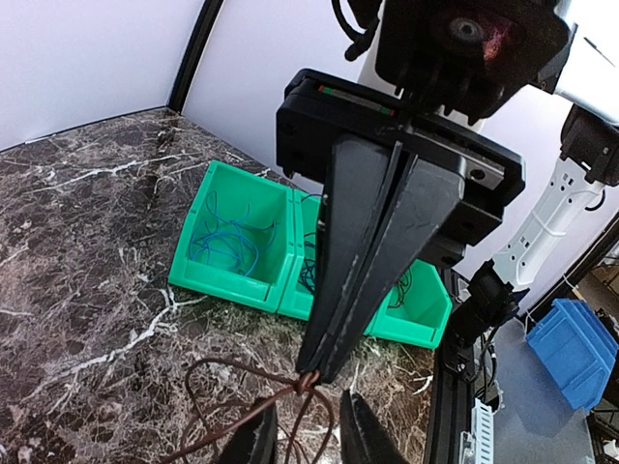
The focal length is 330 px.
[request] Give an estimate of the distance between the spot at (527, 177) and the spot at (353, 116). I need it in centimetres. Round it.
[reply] Around 63 centimetres, point to point.
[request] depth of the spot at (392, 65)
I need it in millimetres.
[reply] Close to 74 millimetres.
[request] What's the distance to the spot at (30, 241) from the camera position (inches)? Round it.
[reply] I'd say 11 inches.
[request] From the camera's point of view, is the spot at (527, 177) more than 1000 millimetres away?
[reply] No.
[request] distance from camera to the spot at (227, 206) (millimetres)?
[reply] It's 458 millimetres away.
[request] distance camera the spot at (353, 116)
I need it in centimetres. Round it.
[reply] Roughly 11 centimetres.
